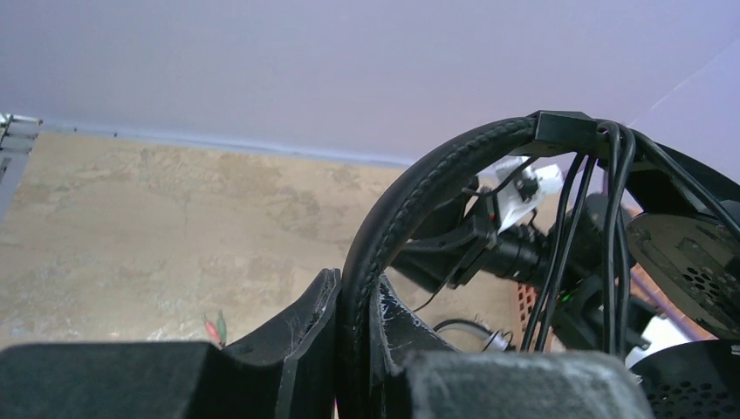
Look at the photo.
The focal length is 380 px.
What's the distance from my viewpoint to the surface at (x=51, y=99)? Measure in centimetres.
~58.1 cm
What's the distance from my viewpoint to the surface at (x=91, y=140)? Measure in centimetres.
~61.2 cm
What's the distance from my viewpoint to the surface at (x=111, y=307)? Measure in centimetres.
~49.9 cm
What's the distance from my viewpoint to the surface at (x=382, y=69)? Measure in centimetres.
~62.4 cm
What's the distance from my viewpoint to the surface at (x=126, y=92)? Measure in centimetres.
~59.1 cm
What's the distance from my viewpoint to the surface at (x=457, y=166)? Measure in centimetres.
~11.8 cm
